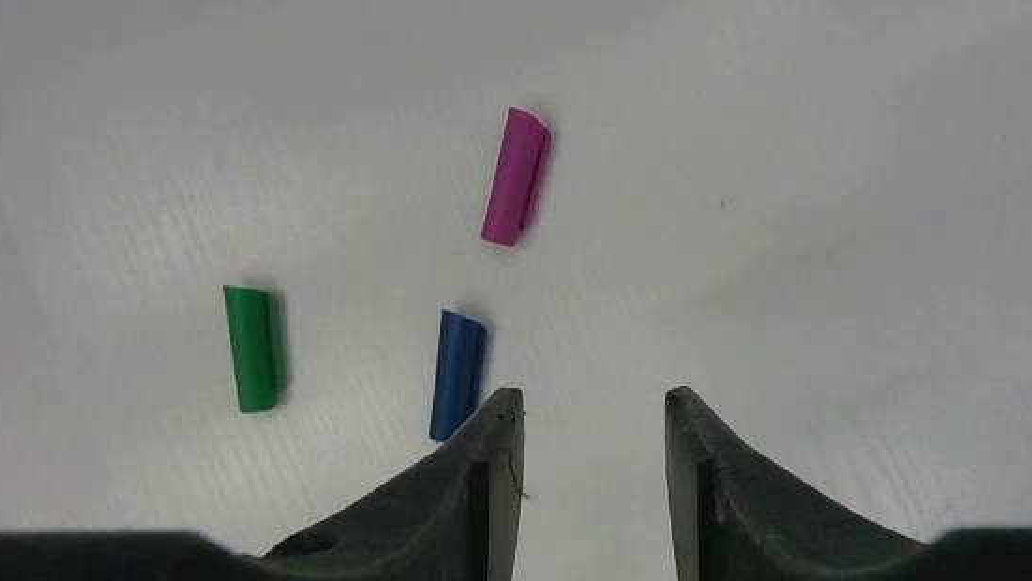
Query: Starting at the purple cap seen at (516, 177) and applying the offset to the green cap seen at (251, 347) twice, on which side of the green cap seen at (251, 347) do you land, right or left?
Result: Left.
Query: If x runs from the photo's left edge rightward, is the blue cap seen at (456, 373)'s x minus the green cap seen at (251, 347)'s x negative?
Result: No.
